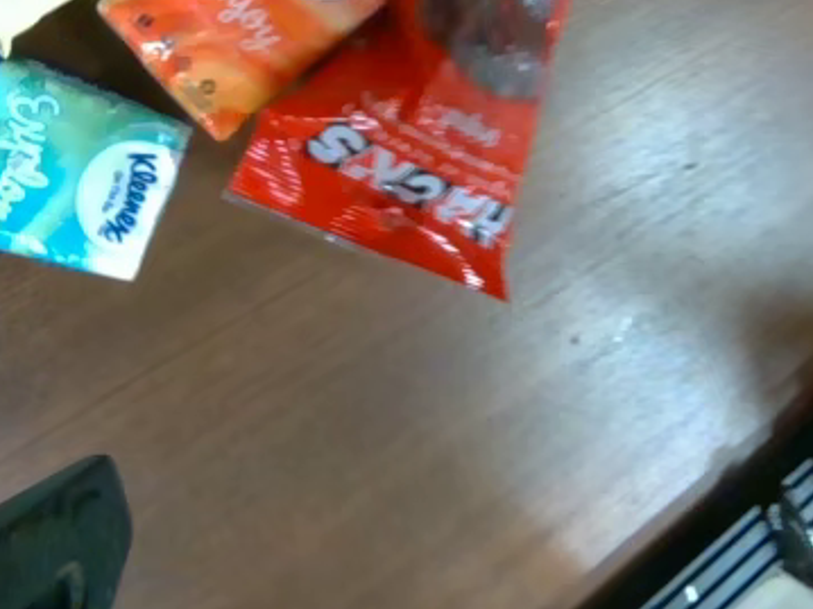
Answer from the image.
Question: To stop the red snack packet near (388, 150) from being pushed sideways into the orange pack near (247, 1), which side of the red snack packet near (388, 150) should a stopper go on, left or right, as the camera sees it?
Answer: Left.

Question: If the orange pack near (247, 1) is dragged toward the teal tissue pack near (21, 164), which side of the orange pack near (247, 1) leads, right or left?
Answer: Left.

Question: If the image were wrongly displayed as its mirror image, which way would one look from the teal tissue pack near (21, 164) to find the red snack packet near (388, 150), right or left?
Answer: Left.

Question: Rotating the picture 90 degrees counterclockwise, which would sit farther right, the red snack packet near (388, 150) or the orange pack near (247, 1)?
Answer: The red snack packet.

